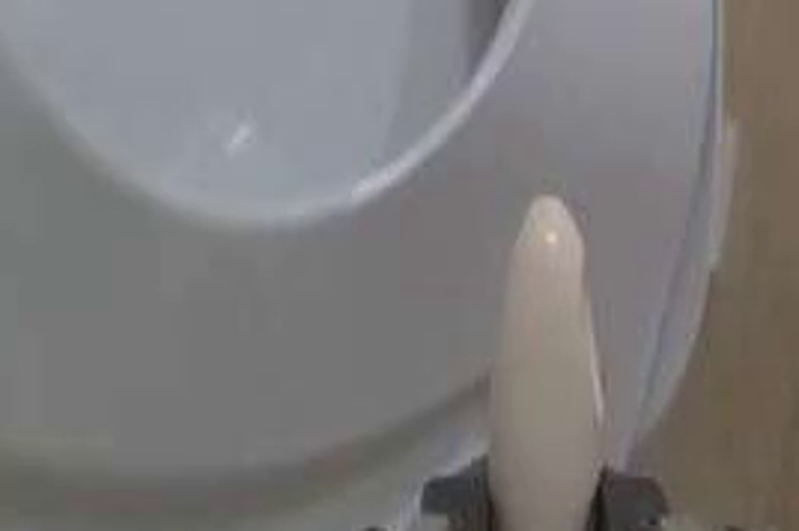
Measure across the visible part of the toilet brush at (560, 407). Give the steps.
Actual size ≈ 2.2 cm
Opposite edges: (493, 407), (606, 407)
Apparent size = 606 − 493 = 113 px
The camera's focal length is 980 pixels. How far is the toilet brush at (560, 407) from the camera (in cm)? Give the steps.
Distance = focal length × actual size / apparent size = 980 × 2.2 / 113 = 19.1 cm
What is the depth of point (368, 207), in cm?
30.2
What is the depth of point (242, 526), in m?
0.34
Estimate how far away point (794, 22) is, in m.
0.72
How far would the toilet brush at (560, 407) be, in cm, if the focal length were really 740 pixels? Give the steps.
Distance = focal length × actual size / apparent size = 740 × 2.2 / 113 = 14.4 cm
